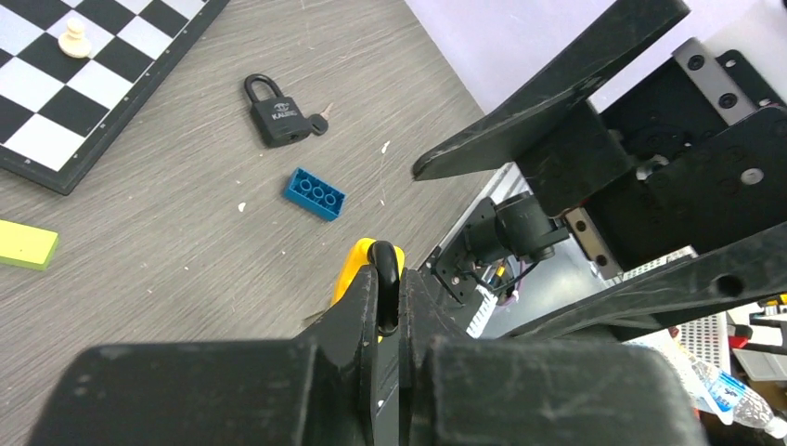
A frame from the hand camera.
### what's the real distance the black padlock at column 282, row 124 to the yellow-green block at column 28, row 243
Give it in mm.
247 millimeters.

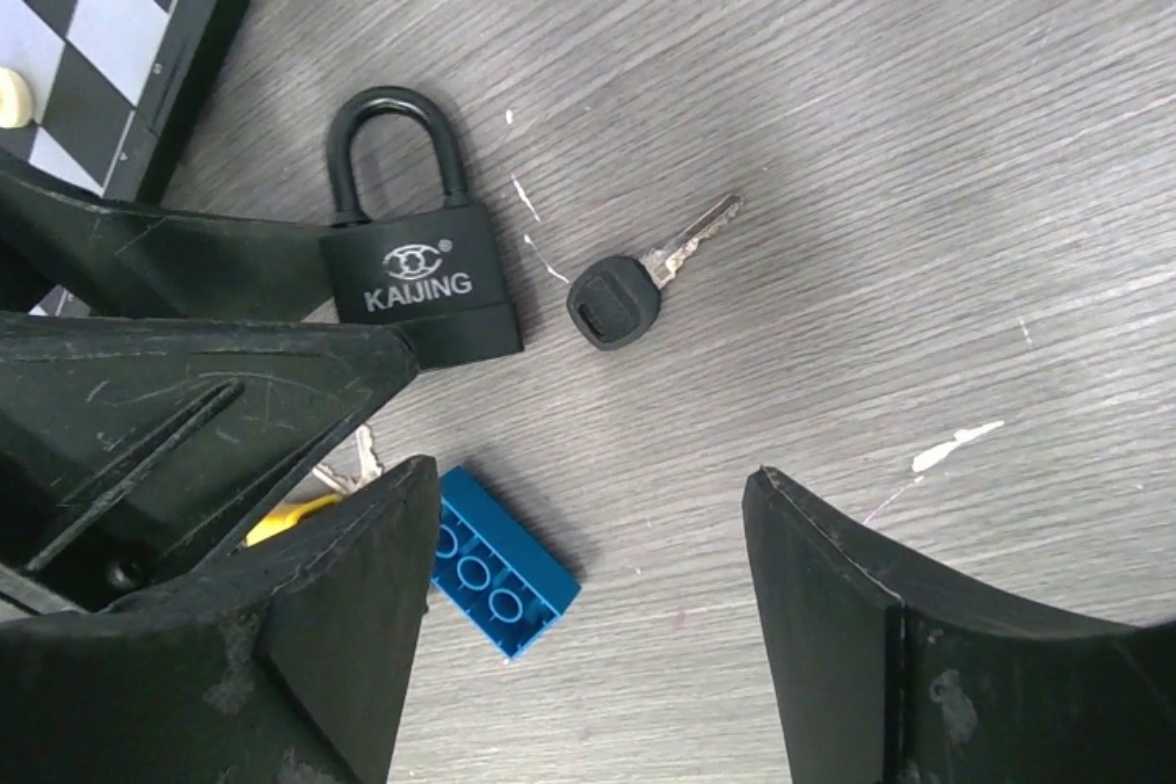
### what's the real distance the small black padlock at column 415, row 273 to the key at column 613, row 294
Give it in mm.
61 millimeters.

